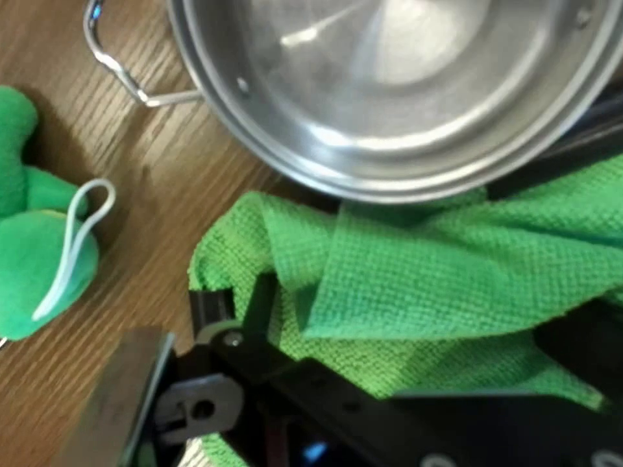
(1) Work out how far the point at <17, 224> is from the camera's viewpoint. (Unit: inches)
Solution: 5.6
(2) The point at <142, 425> or the point at <373, 330>, farther from camera?
Solution: point at <373, 330>
(3) Need depth of the point at <436, 255> from the camera. (Unit: inches)
Solution: 5.2
(4) Checking: how far is the point at <582, 35> from my camera right now, in inches?
Solution: 4.5
(5) How far is the point at <215, 124> from me, looking through this camera, in inches?
Solution: 5.9
(6) Looking at this photo, what's the depth of the point at <577, 171>, in inches?
Solution: 5.3
(7) Taking depth into account, what's the distance between the point at <142, 425> and the point at <582, 35>, in inches?
Solution: 5.2
